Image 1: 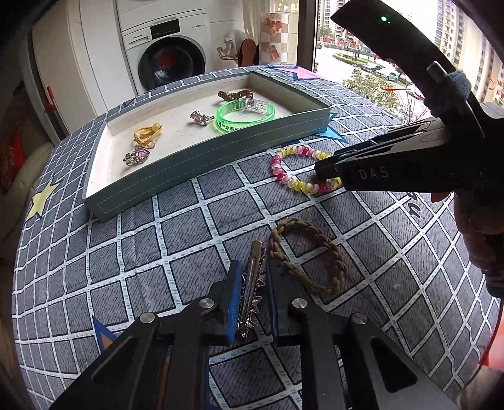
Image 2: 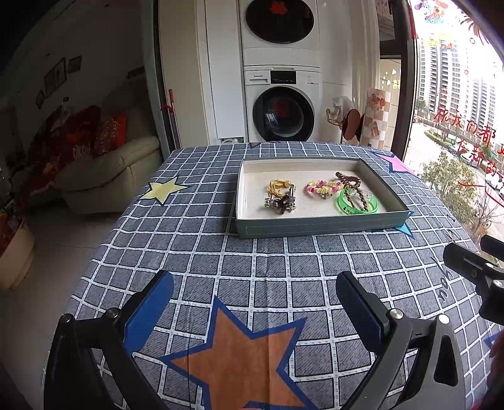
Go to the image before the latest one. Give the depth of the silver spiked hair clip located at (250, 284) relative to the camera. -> 11.7 centimetres
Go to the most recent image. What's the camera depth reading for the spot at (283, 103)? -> 124.3 centimetres
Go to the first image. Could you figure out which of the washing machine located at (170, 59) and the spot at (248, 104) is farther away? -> the washing machine located at (170, 59)
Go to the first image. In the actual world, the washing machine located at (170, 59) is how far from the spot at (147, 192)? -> 129.2 centimetres
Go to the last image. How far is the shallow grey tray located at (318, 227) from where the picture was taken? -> 26.7 centimetres
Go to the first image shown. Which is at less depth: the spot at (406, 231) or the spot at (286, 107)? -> the spot at (406, 231)
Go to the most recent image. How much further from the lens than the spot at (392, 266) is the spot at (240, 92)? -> 108.0 centimetres
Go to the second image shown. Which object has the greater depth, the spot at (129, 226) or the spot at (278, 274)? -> the spot at (129, 226)
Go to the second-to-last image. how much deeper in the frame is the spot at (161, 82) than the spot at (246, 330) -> 89.3 centimetres
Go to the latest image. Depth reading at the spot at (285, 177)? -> 40.8 centimetres
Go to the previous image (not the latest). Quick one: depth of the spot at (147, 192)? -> 16.5 centimetres
